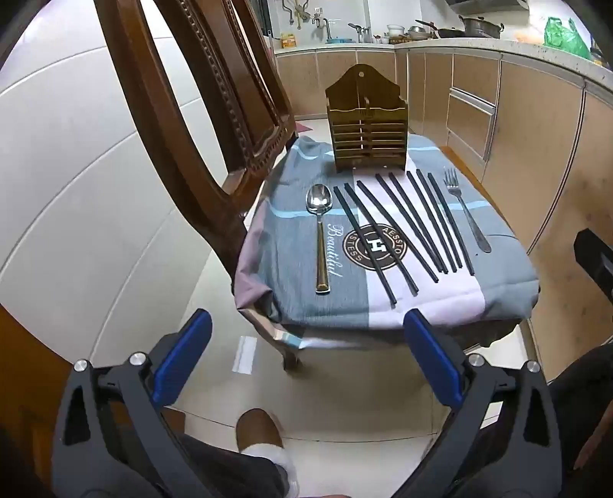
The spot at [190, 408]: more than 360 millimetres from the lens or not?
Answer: yes
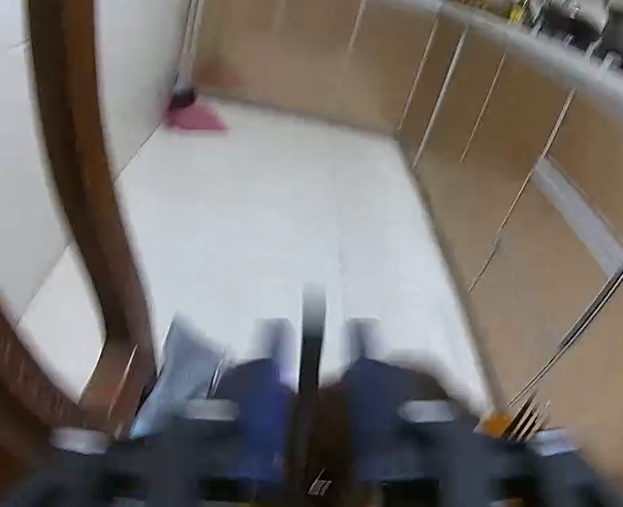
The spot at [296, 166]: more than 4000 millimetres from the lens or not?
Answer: no
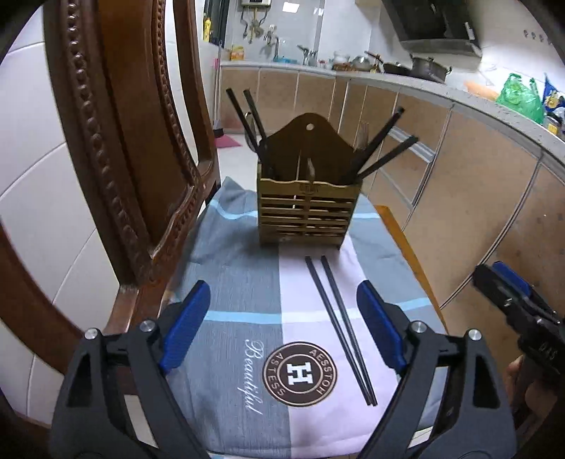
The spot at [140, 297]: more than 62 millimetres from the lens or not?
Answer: yes
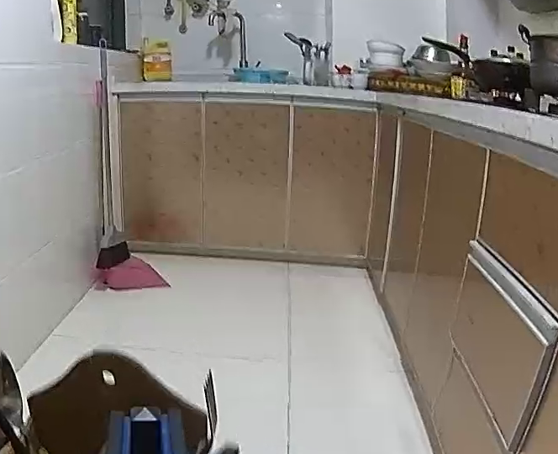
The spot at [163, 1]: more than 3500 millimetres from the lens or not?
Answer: no
